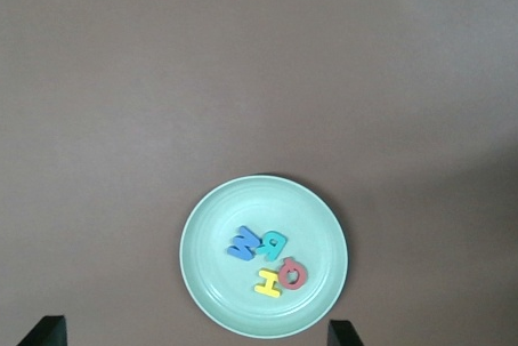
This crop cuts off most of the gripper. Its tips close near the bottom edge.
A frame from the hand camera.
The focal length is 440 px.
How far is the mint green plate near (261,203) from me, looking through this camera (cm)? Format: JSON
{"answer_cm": 54.0}
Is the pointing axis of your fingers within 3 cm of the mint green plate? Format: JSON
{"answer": false}
